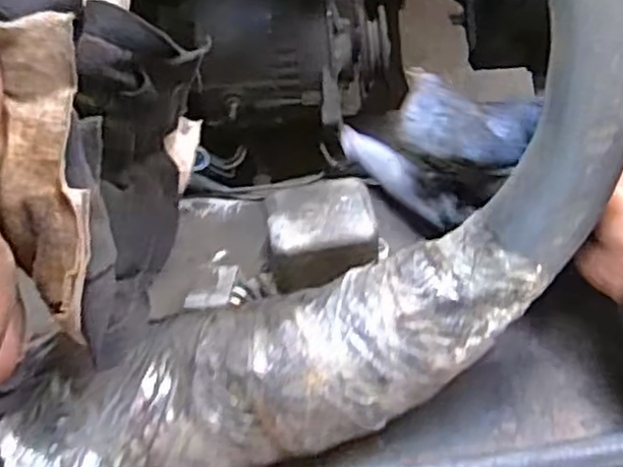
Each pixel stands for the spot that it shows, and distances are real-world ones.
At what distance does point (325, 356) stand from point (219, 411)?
0.056m

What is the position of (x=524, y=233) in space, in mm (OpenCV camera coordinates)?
(103, 0, 326)

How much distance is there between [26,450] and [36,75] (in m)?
0.194

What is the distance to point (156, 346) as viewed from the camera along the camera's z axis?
37.8cm

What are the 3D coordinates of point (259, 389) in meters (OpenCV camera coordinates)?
(-0.022, 0.073, 0.352)

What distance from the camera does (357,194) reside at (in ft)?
1.443

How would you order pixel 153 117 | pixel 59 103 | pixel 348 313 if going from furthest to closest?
pixel 348 313 → pixel 153 117 → pixel 59 103

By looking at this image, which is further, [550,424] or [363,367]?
[550,424]

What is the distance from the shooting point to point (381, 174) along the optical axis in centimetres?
52.0

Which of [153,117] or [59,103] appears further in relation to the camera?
[153,117]

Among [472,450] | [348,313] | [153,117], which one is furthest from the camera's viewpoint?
[472,450]

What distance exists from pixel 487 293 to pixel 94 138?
0.615ft

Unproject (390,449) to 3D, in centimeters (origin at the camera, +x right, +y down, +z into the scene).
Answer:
(4.7, 12.1, 40.3)

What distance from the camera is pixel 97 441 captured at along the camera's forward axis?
1.193 ft

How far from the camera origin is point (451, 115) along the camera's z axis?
1.482 ft

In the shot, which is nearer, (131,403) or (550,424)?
(131,403)

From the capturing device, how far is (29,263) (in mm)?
275

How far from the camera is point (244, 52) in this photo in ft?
1.885

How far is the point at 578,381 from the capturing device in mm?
423

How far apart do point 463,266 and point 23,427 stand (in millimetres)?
223

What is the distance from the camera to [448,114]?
45.2cm

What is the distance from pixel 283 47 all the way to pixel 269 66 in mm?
19

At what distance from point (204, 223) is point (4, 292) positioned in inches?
11.47
